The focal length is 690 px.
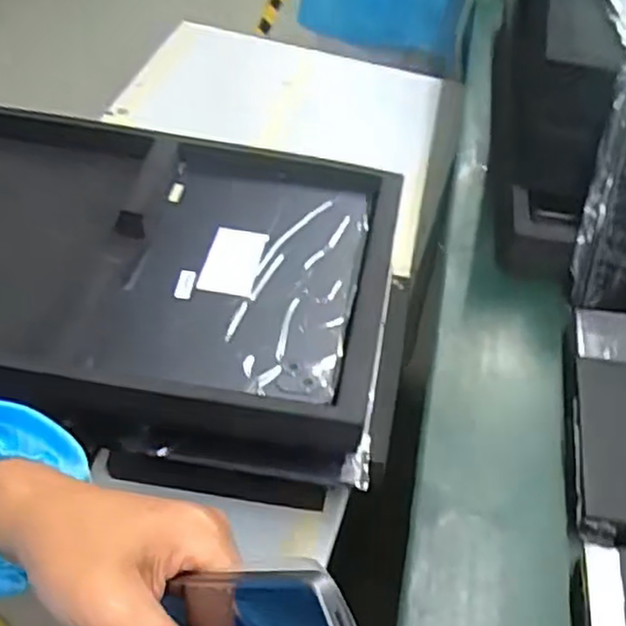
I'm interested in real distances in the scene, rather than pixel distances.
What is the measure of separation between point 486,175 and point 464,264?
9.7 centimetres

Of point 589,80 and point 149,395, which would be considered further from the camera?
point 589,80

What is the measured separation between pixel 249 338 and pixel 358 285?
10.6 centimetres

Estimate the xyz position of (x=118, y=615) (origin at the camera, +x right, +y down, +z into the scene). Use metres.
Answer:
(-0.080, 0.124, 0.267)

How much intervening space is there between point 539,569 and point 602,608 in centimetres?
6.0

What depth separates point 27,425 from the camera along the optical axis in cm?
37.2

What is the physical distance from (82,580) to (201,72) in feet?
3.29

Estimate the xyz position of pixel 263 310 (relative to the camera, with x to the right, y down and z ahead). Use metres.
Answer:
(-0.036, 0.003, 0.546)

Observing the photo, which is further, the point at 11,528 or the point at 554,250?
the point at 554,250

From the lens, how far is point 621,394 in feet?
1.55

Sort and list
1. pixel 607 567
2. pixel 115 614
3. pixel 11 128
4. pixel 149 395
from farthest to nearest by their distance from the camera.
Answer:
pixel 11 128 → pixel 149 395 → pixel 607 567 → pixel 115 614

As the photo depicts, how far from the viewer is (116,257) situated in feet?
1.96

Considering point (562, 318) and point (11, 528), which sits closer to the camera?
point (11, 528)

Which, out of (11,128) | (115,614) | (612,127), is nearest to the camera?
(115,614)

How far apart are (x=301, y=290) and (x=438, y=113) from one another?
1.904 ft

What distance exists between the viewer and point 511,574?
418mm

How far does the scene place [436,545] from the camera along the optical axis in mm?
421

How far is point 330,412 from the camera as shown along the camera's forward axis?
1.498 ft

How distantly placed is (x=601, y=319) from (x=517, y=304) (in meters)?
0.07

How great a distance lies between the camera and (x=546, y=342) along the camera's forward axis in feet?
1.77

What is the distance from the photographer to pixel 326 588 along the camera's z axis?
7.97 inches

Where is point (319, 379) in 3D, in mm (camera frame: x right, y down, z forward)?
(6, 50, 493)

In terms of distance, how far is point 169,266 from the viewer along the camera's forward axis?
57.7cm
